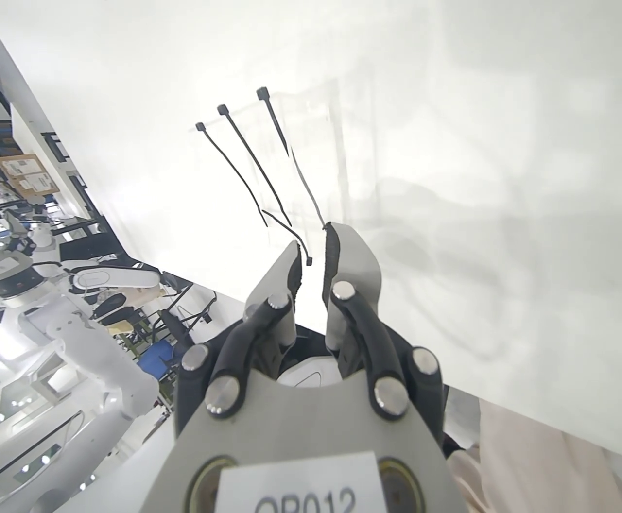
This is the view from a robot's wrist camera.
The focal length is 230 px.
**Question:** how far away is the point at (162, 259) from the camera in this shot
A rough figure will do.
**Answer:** Close to 19 in.

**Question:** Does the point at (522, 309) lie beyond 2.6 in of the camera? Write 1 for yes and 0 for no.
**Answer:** 1

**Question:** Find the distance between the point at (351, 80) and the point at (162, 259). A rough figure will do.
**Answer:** Somewhere around 20 in.

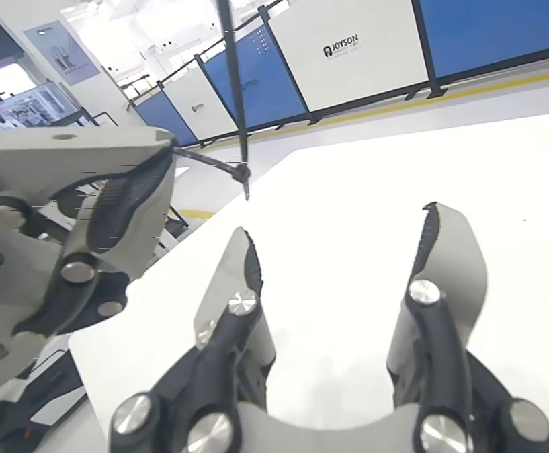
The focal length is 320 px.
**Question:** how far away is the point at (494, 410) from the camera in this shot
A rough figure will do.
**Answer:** Close to 2 in.

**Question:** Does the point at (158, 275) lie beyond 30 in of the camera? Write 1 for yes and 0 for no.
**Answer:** 0

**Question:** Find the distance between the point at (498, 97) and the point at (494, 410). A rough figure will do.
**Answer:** Somewhere around 86 in.

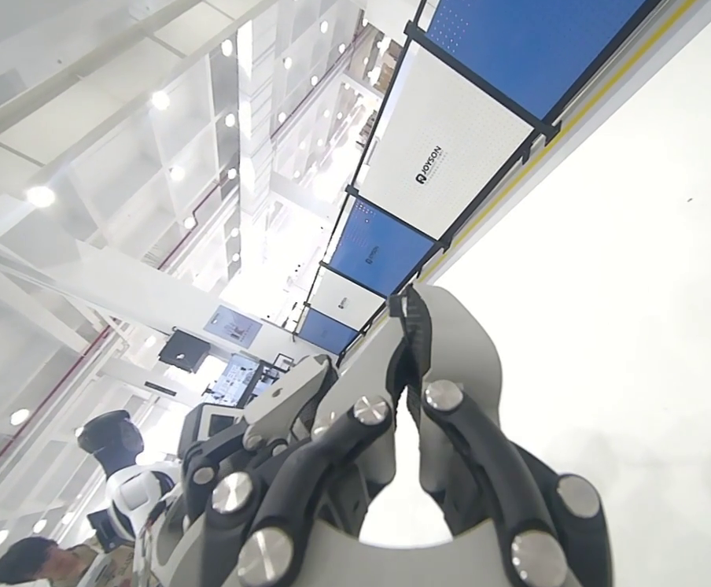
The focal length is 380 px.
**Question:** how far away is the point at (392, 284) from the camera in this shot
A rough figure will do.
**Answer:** Close to 154 in.

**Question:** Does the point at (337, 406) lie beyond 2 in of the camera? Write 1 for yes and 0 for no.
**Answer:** 1

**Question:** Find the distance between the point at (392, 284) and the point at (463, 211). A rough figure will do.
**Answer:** Somewhere around 50 in.

